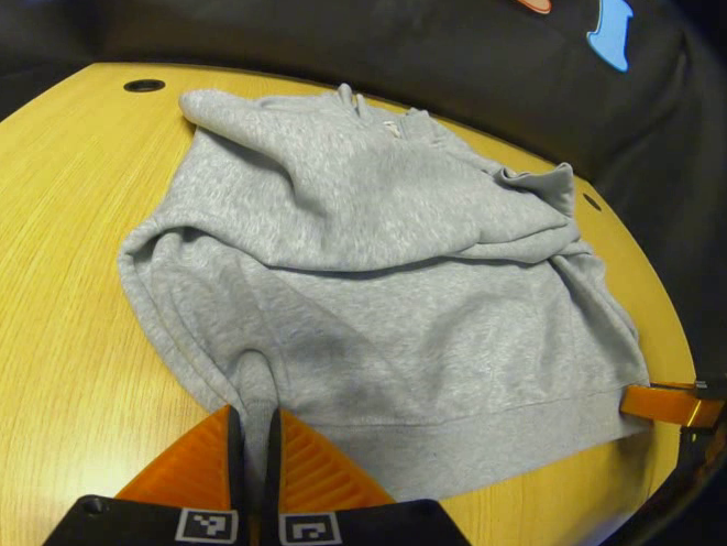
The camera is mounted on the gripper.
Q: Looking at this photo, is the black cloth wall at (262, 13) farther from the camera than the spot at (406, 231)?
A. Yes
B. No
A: A
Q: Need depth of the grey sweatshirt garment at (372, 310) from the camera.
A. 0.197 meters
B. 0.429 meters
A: A
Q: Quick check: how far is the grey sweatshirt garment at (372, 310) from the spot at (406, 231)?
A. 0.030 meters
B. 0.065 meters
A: B
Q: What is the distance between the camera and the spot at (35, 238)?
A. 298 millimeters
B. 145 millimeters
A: B
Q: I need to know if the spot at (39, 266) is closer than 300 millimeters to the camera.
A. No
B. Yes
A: B
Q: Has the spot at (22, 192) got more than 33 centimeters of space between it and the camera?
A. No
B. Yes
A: A
